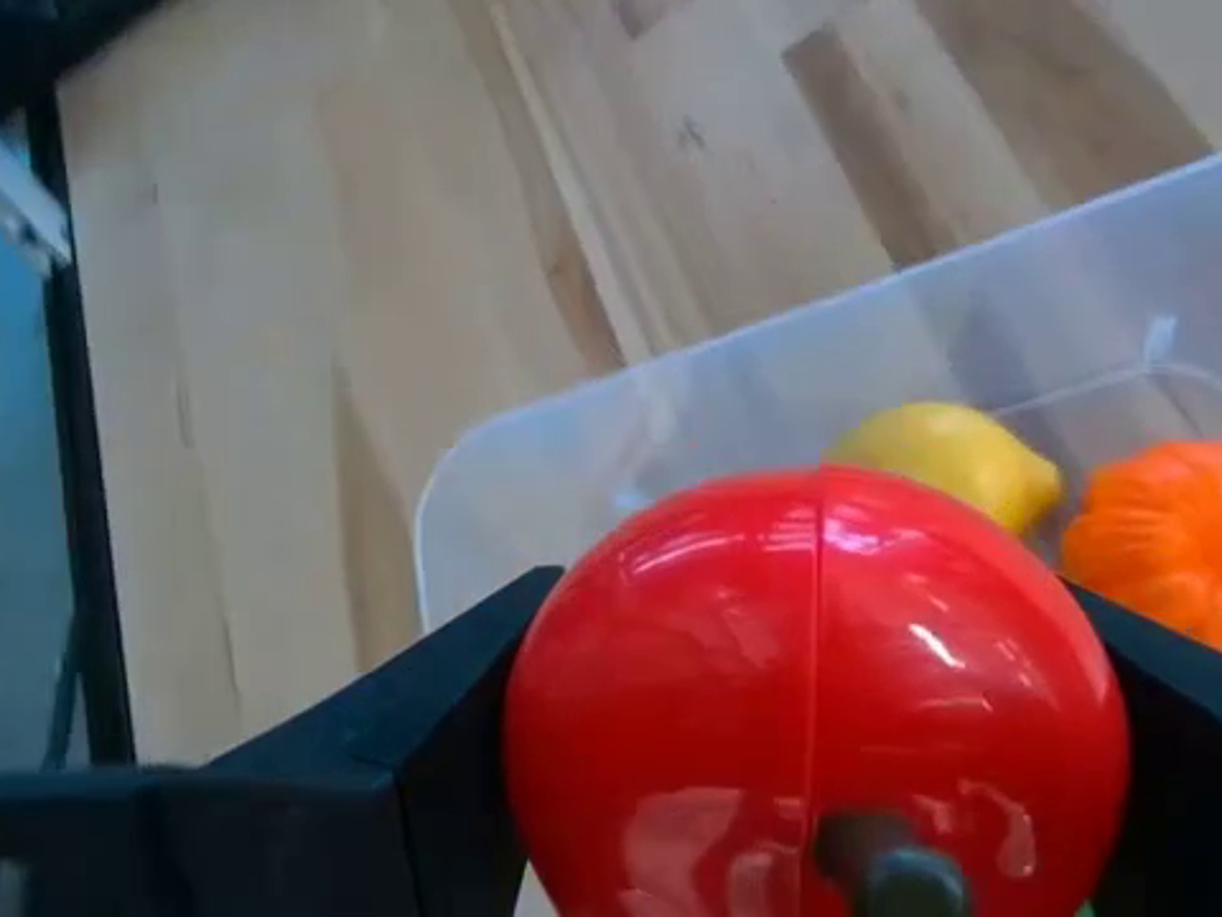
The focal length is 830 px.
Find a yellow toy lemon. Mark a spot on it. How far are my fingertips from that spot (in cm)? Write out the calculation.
Where the fingertips would meet: at (787, 603), depth ≈ 10.9 cm
Yellow toy lemon: at (953, 464), depth ≈ 18.3 cm
Ahead = object depth − fingertip depth = 18.3 − 10.9 = 7.4 cm
Right of the fingertips ≈ 4.4 cm
Down from the fingertips ≈ -1.8 cm
Distance = √(ahead² + right² + down²) = √(7.4² + 4.4² + (-1.8)²) = 8.8 cm
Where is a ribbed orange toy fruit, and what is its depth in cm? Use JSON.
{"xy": [1207, 546], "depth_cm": 16.0}
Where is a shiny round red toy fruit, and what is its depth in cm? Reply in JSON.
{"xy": [818, 694], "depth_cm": 6.7}
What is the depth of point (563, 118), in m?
0.300
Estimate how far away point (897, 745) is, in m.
0.067
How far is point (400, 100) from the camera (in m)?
0.330
